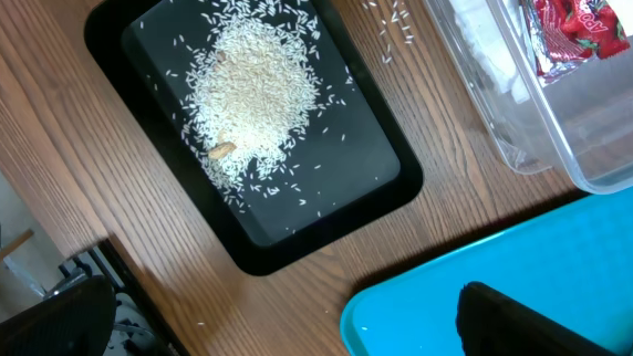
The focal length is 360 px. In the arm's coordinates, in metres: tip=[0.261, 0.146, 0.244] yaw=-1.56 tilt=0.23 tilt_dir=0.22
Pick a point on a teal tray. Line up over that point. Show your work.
Teal tray: pixel (560, 262)
Where the gripper would land: (299, 143)
Error right in the picture ≈ 0.260 m
Error up in the picture ≈ -0.112 m
Picture right, in the arm's axes = (cos(yaw), sin(yaw)) = (cos(-1.56), sin(-1.56)) = (0.011, -1.000)
Picture up, in the arm's axes = (-sin(yaw), cos(yaw)) = (1.000, 0.011)
Move = error right · picture right + error up · picture up = 0.260 · (0.011, -1.000) + (-0.112) · (1.000, 0.011) = (-0.109, -0.261) m
Goal = tip + move = (0.261, 0.146) + (-0.109, -0.261) = (0.152, -0.115) m
Distance to move = √((-0.109)² + (-0.261)²) = 0.283 m
Lined up already (within 0.02 m)? 0.283 ≥ 0.02, so no
